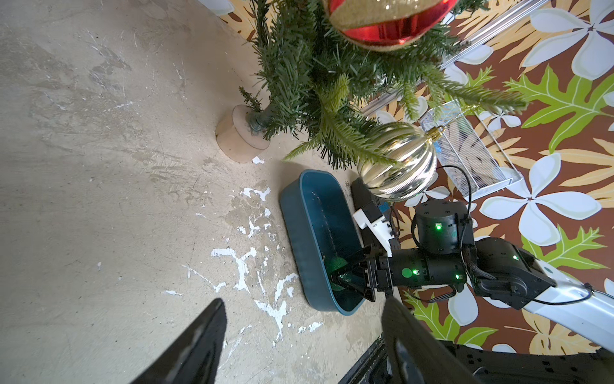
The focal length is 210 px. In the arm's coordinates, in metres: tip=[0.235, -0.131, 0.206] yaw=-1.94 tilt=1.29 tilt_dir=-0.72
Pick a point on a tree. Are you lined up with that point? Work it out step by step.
Tree: at (320, 75)
Spot straight below the gripper: (143, 340)
Error right in the picture ≈ 0.004 m
Error up in the picture ≈ 0.185 m
Picture right, in the arm's axes = (cos(yaw), sin(yaw)) = (cos(-1.94), sin(-1.94)) = (-0.361, -0.933)
Picture up, in the arm's axes = (-sin(yaw), cos(yaw)) = (0.933, -0.361)
Move = error right × picture right + error up × picture up = 0.004 × (-0.361, -0.933) + 0.185 × (0.933, -0.361) = (0.171, -0.071) m
Target = tip + move = (0.235, -0.131) + (0.171, -0.071) = (0.406, -0.202) m
Length of the move = √(0.171² + (-0.071)²) = 0.185 m
Lined up (within 0.02 m)? 0.185 ≥ 0.02, so no
